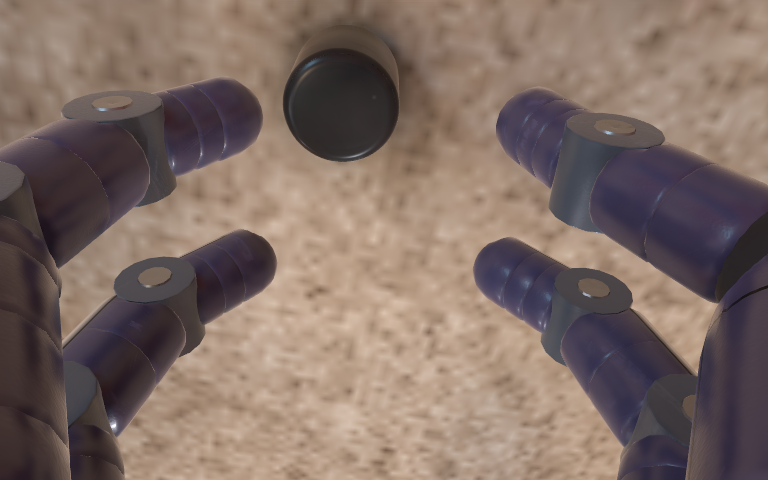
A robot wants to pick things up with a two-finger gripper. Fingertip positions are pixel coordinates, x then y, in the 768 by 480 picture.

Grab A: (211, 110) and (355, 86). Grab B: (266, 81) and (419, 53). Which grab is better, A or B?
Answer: B

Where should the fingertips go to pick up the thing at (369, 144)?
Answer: [[267, 68], [421, 100]]

